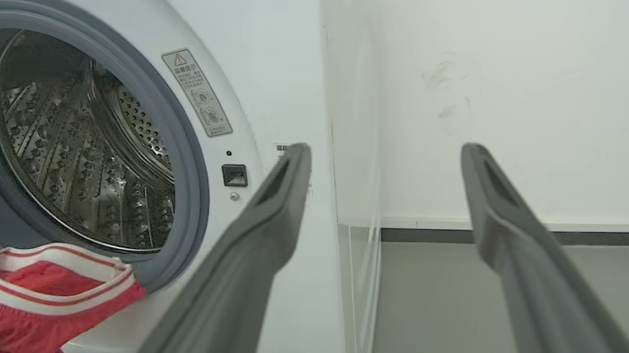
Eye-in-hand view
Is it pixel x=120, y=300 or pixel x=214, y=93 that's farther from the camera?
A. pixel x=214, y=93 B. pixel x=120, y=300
B. pixel x=120, y=300
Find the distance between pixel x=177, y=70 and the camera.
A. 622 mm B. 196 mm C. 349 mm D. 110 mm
C. 349 mm
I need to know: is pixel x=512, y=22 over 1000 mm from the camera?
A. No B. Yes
A. No
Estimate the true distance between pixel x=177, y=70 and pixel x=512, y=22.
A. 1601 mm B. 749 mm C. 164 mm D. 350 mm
B. 749 mm
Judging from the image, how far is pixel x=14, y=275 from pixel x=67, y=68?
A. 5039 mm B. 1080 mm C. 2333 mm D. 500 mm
D. 500 mm
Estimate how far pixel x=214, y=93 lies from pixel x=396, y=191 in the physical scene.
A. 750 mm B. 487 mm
A. 750 mm
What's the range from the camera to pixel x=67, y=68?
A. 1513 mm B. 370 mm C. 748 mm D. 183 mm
C. 748 mm
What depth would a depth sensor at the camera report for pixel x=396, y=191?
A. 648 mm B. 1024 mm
B. 1024 mm
